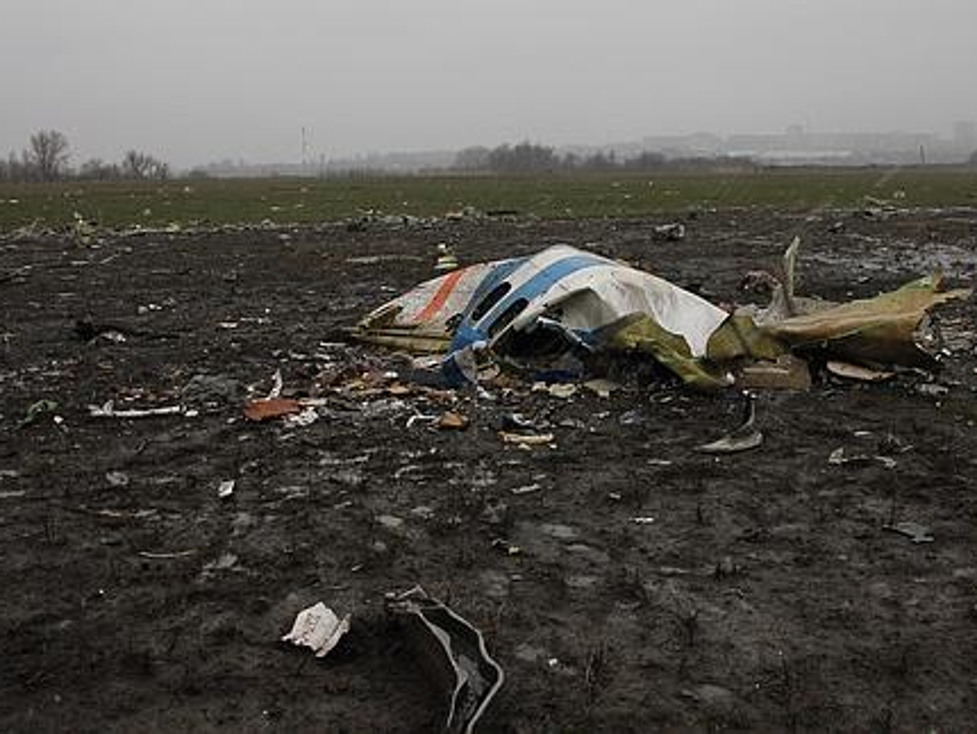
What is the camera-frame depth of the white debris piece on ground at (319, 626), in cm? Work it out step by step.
Edge pixels: (295, 616), (341, 639)
True span parallel to the image plane ≈ 15.9 cm
Span in the image = √((341 - 295)² + (639 - 616)²) = 51 px
Focal length ≈ 990 px
Distance = focal length · true span / span in the image = 990 · 15.9 / 51 = 308.6 cm
